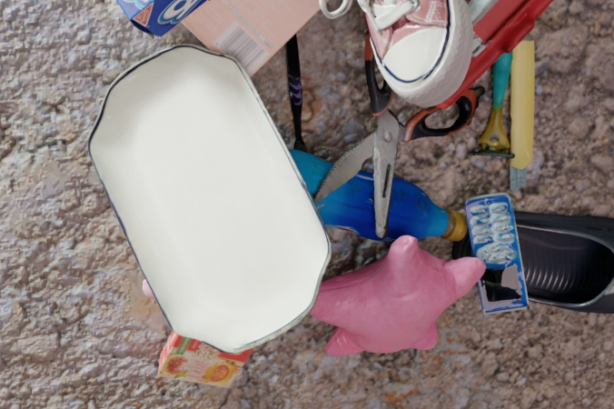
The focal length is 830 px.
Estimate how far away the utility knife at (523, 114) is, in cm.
85.0
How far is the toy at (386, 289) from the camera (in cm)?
82.4
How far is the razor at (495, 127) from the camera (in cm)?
83.0
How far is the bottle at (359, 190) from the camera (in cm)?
80.5
